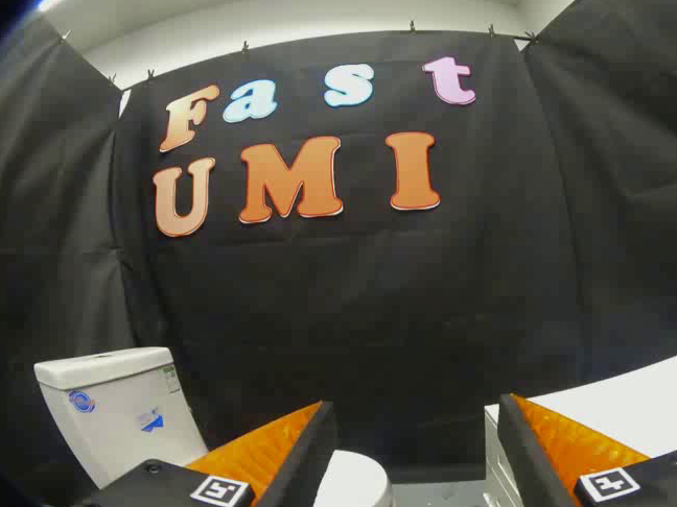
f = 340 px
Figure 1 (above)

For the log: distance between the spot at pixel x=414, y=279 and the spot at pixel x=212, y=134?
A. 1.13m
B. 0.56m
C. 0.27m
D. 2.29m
A
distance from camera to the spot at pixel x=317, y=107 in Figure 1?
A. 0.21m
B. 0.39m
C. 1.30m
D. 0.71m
C
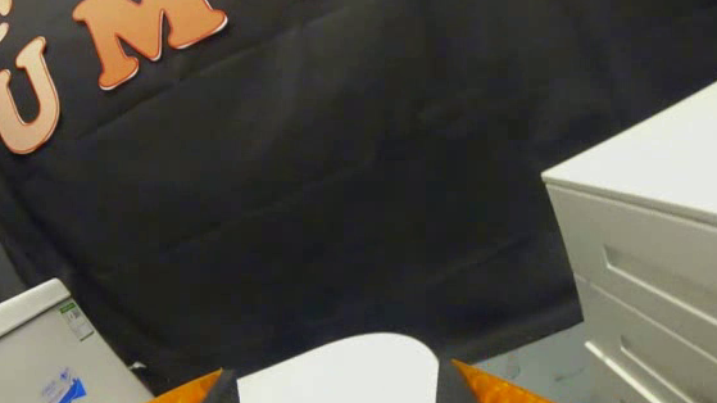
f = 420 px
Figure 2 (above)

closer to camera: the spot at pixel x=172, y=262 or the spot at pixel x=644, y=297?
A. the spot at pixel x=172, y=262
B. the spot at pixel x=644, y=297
B
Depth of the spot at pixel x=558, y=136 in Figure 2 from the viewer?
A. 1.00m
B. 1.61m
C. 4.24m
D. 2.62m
A
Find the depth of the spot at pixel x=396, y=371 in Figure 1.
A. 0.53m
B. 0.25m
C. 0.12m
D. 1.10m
D
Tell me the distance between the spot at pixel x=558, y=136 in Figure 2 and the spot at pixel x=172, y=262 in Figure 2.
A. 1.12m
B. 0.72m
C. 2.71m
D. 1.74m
A
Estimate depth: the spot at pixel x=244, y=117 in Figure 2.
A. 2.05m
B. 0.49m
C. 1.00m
C
